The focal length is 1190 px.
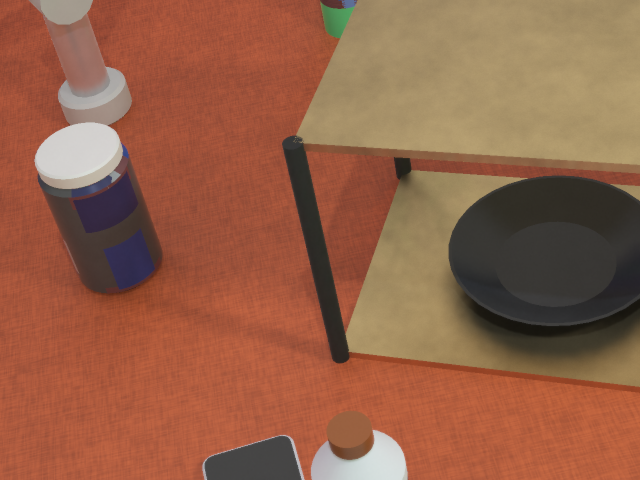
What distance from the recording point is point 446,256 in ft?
3.48

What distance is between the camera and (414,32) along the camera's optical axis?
920 millimetres

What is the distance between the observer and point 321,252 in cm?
91.3

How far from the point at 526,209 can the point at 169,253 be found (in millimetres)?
338

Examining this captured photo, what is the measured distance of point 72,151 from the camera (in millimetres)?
1030

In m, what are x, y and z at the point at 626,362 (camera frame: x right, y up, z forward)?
(0.244, -0.097, 0.946)

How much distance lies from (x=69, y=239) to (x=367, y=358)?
28.9 centimetres

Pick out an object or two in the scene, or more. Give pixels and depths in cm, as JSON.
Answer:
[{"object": "jar", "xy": [98, 207], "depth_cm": 102.8}]

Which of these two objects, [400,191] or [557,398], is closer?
[557,398]

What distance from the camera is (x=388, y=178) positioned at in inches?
45.72

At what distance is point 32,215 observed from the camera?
3.962ft

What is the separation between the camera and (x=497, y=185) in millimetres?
1118

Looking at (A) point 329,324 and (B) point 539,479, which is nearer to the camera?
(B) point 539,479

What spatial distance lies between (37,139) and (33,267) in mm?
205

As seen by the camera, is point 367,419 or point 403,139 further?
point 403,139

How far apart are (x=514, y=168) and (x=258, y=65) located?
0.34 meters

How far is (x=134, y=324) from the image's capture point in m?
1.07

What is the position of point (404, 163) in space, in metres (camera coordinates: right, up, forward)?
(0.081, 0.073, 1.141)
